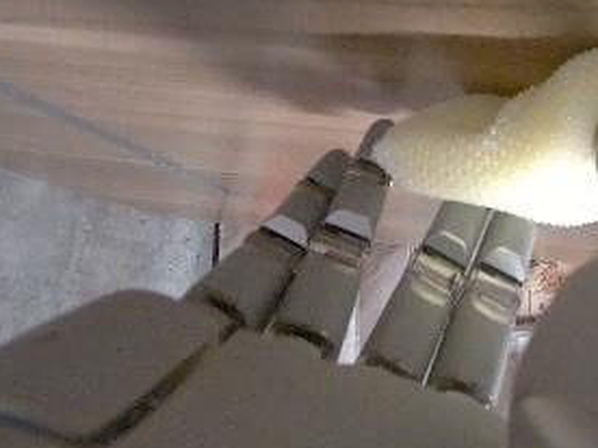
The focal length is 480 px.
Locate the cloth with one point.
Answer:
(560,143)

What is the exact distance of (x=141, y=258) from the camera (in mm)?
713

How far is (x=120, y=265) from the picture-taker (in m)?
0.682

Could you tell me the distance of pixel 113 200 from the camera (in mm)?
634

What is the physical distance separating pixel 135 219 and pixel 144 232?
0.023 metres

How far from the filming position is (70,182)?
1.751 feet

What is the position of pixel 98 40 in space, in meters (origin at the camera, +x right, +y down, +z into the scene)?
(-0.053, -0.048, 0.160)

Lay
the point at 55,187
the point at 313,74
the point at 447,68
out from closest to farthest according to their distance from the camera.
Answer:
the point at 447,68, the point at 313,74, the point at 55,187

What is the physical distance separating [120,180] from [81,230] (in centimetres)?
19.9

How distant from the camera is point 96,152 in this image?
13.32 inches

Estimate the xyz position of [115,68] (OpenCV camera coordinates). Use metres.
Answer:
(-0.055, -0.046, 0.180)

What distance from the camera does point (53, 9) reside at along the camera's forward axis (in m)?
0.149

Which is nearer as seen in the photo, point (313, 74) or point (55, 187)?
point (313, 74)

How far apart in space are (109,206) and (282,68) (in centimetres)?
54.8

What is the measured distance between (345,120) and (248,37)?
0.159 ft

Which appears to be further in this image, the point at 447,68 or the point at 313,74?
the point at 313,74

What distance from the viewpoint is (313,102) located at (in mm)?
163

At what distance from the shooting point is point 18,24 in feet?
0.542
